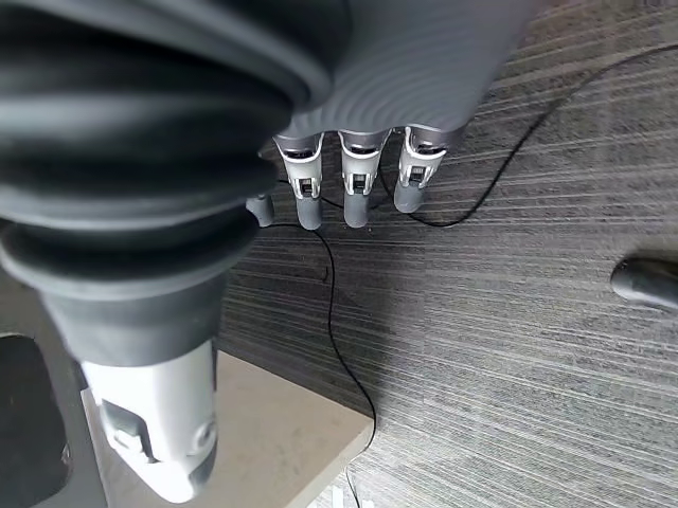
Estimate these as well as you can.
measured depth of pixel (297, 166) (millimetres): 151
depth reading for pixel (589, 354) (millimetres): 558
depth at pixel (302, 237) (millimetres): 937
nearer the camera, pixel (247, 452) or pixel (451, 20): pixel (451, 20)
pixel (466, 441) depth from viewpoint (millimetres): 745
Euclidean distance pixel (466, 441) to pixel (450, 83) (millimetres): 832
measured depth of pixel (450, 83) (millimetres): 91
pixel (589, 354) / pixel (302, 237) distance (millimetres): 669
